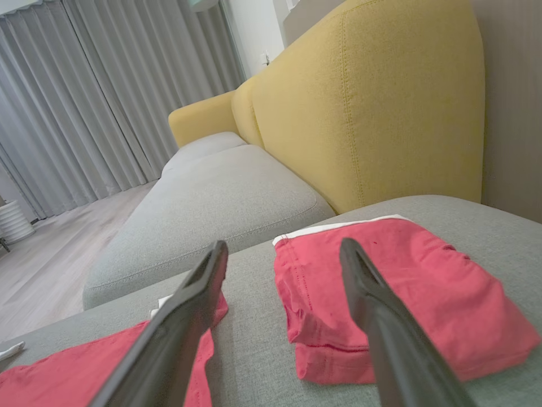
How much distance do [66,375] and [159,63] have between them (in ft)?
11.683

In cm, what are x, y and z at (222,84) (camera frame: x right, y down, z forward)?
(-56.7, -138.4, 337.8)

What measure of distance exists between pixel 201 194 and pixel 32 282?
1.522 metres

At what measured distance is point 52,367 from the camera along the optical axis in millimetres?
255

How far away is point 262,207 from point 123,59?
3357 millimetres

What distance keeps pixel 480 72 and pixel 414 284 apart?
490mm

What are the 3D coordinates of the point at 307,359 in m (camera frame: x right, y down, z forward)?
(0.024, 0.101, 0.171)

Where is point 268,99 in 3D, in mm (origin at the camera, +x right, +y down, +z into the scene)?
(-8, -377, 1042)

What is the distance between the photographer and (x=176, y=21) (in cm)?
312.2

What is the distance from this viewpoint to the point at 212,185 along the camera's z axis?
81.5 cm

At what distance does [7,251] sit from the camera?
2429 millimetres

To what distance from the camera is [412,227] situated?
277mm

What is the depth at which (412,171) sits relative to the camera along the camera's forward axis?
0.518 meters

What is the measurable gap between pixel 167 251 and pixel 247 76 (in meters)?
2.984

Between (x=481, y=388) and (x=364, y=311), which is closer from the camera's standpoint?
(x=364, y=311)

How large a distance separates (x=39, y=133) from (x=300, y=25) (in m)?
3.229

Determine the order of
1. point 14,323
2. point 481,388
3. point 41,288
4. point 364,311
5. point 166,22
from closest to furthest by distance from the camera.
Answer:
point 364,311
point 481,388
point 14,323
point 41,288
point 166,22

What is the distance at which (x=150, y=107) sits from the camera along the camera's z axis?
3301 millimetres

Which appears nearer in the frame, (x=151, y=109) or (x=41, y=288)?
(x=41, y=288)

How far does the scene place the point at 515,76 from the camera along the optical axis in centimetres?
47.0

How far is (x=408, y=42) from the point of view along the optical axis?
0.454 meters

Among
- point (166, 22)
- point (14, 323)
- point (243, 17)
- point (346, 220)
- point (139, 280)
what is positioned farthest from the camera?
point (166, 22)

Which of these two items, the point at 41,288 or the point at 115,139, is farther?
the point at 115,139
